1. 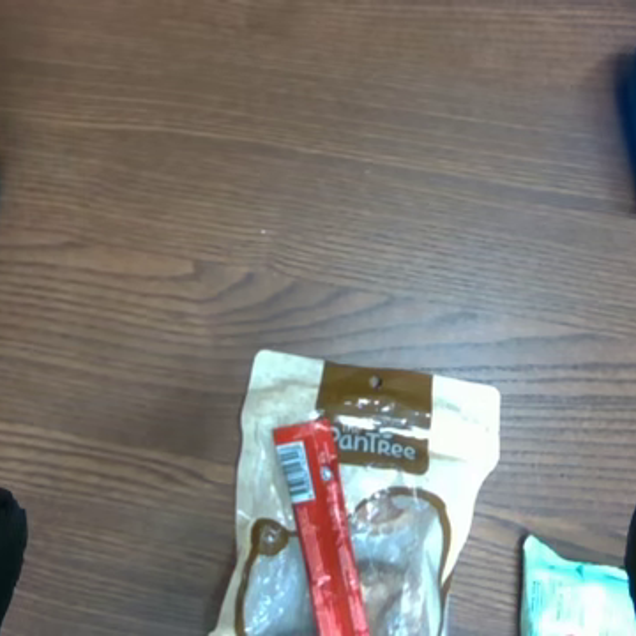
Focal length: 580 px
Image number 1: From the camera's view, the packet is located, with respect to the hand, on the right.
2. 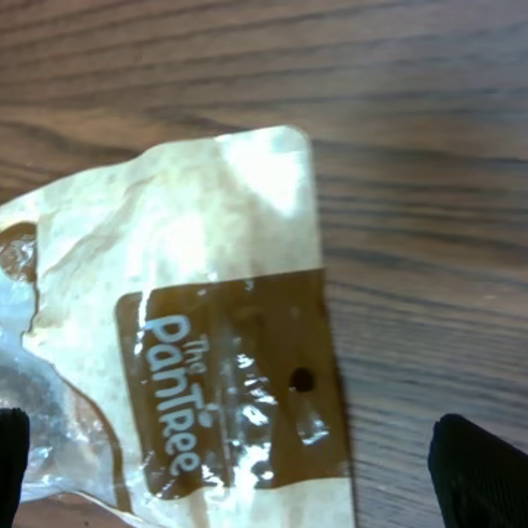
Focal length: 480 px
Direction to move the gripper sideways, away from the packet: right.
